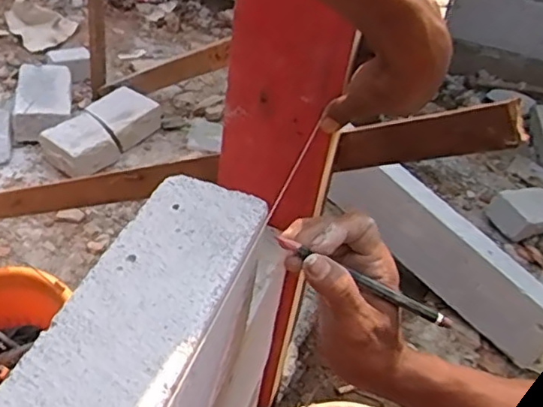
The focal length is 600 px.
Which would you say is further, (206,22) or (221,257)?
(206,22)

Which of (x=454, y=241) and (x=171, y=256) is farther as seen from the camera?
(x=454, y=241)

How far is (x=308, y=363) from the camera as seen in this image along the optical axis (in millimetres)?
1074

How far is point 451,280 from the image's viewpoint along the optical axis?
1151 mm

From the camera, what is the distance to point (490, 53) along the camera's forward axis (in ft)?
6.273

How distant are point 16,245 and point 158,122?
0.499 metres

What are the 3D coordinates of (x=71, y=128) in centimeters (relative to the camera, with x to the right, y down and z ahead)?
(-45.1, -16.9, 133.5)

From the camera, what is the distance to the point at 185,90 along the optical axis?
1666 millimetres

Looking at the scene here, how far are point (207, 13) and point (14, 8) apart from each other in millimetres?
649

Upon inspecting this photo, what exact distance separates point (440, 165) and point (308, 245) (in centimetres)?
128.8

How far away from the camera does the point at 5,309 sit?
92.8 centimetres

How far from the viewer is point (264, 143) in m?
0.549

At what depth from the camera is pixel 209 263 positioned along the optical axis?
0.344 meters

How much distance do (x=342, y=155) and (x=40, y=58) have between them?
1337 mm

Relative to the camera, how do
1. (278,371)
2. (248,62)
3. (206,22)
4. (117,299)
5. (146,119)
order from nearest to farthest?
(117,299) → (248,62) → (278,371) → (146,119) → (206,22)

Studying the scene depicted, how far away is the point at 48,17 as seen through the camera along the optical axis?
1.860m

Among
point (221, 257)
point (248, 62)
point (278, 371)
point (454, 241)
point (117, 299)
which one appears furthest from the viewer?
point (454, 241)

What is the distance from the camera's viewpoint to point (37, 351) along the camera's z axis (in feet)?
0.947

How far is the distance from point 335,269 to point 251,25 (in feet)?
0.716

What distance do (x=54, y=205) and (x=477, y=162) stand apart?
1.176 metres

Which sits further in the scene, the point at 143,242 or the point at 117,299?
the point at 143,242

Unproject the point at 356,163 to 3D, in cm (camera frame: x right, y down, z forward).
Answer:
(8.3, -3.9, 59.3)

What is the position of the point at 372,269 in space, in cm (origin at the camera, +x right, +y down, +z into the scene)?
(6.5, 4.3, 39.4)
